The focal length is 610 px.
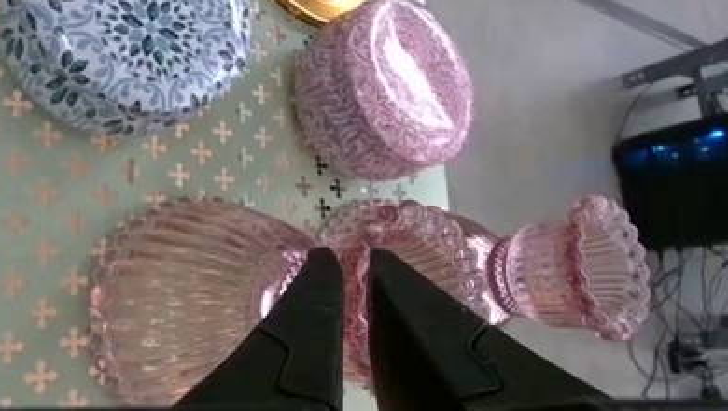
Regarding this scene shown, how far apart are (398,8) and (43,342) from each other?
15.1cm

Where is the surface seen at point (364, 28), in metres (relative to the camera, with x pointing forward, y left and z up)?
(0.197, 0.000, 0.057)

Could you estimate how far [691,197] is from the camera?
2355mm

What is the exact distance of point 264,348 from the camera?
0.230ft

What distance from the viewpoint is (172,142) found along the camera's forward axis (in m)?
0.185

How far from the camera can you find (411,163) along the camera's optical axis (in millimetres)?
204

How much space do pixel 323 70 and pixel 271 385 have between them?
0.150 metres

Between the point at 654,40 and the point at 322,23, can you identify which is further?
the point at 654,40

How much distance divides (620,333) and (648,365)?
2.489 metres

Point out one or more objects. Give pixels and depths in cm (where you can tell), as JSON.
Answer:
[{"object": "tall pink glass holder", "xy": [516, 268]}, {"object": "blue patterned holder", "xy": [126, 6], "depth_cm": 14.1}, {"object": "pink patterned holder", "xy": [387, 83], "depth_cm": 19.6}, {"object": "squat ribbed pink holder", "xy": [187, 322]}]

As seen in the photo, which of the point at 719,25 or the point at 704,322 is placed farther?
the point at 719,25

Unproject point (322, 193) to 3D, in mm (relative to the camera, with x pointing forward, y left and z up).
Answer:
(222, 16, 5)

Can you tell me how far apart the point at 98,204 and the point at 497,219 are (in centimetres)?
184.4

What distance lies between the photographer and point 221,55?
0.157 m

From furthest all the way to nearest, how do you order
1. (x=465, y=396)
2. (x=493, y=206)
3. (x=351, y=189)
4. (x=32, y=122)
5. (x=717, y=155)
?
1. (x=717, y=155)
2. (x=493, y=206)
3. (x=351, y=189)
4. (x=32, y=122)
5. (x=465, y=396)

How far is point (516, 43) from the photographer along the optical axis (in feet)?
7.377

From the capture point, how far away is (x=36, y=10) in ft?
0.420

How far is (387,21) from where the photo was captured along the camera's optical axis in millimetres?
203
